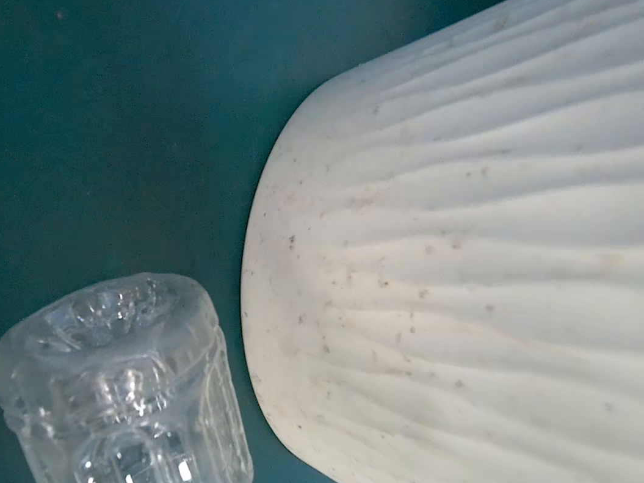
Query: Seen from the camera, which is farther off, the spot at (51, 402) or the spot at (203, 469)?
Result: the spot at (203, 469)
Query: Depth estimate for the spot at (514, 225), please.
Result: approx. 11.3 centimeters
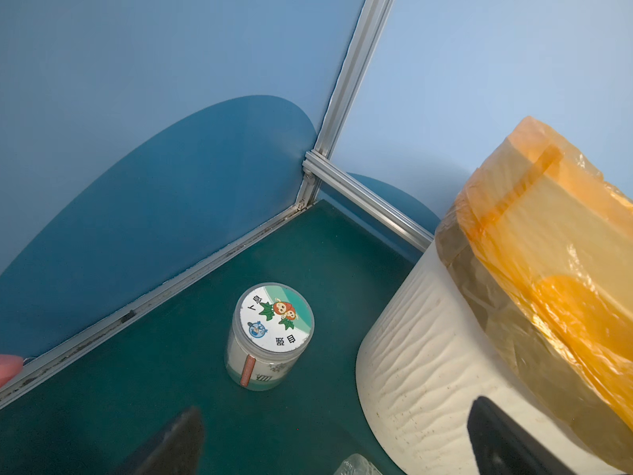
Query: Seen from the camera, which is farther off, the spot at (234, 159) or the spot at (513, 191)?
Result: the spot at (234, 159)
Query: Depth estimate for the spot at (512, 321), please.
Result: approx. 15.3 centimeters
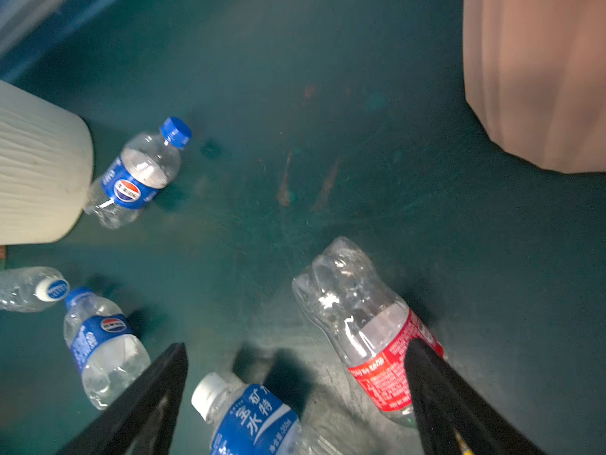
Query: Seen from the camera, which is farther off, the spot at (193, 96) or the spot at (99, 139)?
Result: the spot at (99, 139)
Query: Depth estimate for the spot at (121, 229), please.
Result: approx. 36.5 centimeters
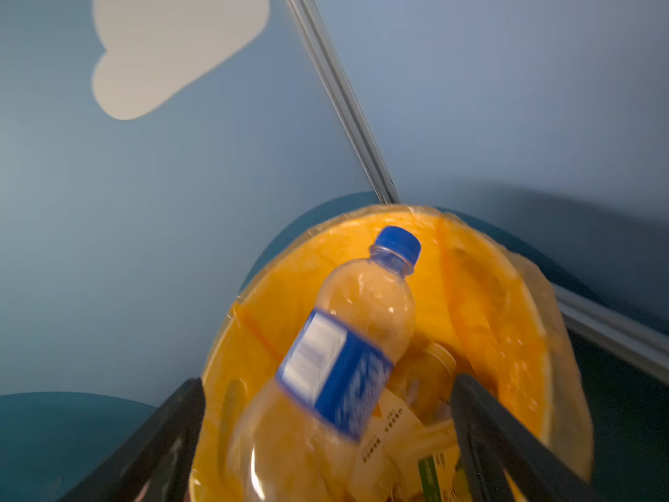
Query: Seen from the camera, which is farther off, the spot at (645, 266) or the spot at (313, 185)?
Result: the spot at (313, 185)
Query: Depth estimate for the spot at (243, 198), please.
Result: approx. 48.9 centimeters
